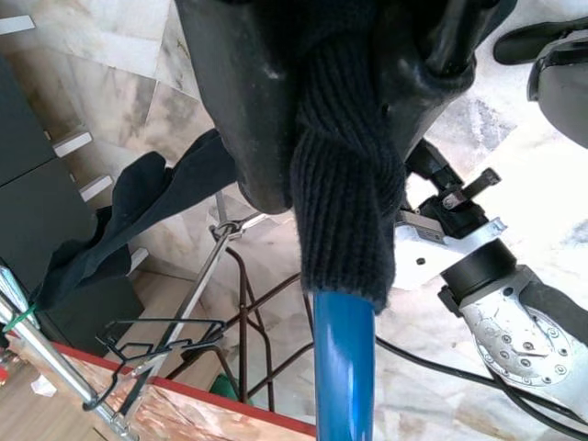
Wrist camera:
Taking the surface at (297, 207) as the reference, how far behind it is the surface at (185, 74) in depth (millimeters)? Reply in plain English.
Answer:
Around 1020 mm, I think.
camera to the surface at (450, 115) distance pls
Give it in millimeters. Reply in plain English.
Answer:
Looks like 893 mm.
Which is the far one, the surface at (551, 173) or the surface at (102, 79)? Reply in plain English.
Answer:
The surface at (102, 79) sits farther back.
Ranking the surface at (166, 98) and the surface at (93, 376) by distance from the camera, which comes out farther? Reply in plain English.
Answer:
The surface at (166, 98) is the more distant one.
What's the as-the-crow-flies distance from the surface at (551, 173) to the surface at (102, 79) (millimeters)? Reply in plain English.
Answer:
Straight line: 1342 mm.
